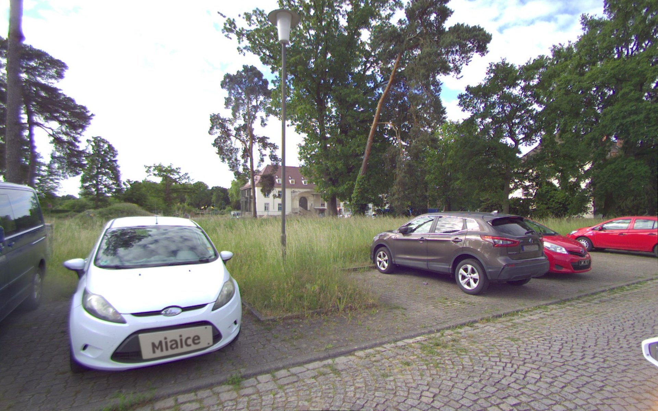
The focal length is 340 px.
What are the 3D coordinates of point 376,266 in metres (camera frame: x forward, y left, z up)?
(8.93, -1.20, -1.48)

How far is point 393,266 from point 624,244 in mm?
10016

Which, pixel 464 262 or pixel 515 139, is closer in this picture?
pixel 464 262

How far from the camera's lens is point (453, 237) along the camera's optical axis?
22.4 ft

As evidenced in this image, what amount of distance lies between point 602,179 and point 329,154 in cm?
2895

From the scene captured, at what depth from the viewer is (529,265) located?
639 centimetres

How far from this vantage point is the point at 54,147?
3915 cm

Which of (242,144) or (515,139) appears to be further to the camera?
(242,144)

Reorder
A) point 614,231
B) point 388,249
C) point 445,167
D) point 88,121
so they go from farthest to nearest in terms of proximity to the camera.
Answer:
point 445,167, point 88,121, point 614,231, point 388,249

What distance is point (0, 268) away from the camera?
3911mm

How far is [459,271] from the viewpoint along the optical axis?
6887 millimetres

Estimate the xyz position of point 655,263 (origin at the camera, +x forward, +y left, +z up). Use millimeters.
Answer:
(9995, -9603, -1582)

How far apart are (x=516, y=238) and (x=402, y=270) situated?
10.5ft

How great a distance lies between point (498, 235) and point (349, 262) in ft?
13.6

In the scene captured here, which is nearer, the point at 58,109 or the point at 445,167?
the point at 58,109

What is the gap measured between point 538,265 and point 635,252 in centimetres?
947

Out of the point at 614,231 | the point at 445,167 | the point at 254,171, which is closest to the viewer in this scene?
the point at 614,231

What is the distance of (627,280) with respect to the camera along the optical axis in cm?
786

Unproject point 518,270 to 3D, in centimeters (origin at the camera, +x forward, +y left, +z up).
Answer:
(631, -350, -112)

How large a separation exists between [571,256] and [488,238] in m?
3.21

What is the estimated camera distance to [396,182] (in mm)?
29407

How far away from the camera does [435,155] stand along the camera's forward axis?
62.3 metres

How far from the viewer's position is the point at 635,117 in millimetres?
32746
